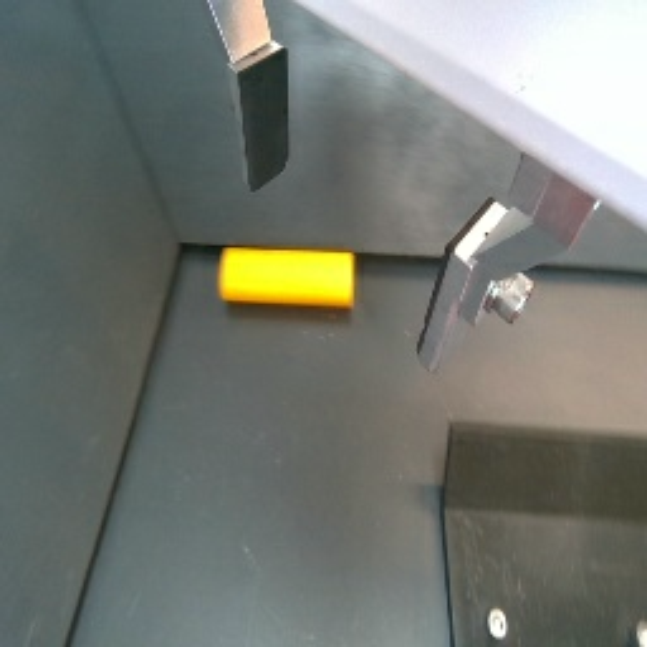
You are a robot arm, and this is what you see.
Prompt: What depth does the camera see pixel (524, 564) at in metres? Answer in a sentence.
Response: The range from the camera to pixel (524, 564) is 0.222 m.

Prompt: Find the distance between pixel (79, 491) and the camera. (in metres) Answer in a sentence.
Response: The image puts pixel (79, 491) at a depth of 0.230 m.

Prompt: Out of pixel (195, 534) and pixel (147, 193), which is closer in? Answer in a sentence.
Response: Out of pixel (195, 534) and pixel (147, 193), closest to the camera is pixel (195, 534).

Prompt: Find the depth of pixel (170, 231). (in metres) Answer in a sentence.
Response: The estimated depth of pixel (170, 231) from the camera is 0.324 m.

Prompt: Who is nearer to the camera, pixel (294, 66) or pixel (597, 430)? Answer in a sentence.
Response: In the depth comparison of pixel (294, 66) and pixel (597, 430), the closer one is pixel (597, 430).

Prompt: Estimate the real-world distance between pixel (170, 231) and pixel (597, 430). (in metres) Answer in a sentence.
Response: The actual distance between pixel (170, 231) and pixel (597, 430) is close to 0.333 m.

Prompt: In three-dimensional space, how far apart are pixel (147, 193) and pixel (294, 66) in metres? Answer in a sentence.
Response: The straight-line distance between pixel (147, 193) and pixel (294, 66) is 0.138 m.

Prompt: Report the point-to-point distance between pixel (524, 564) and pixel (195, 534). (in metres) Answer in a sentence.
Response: The actual distance between pixel (524, 564) and pixel (195, 534) is close to 0.192 m.

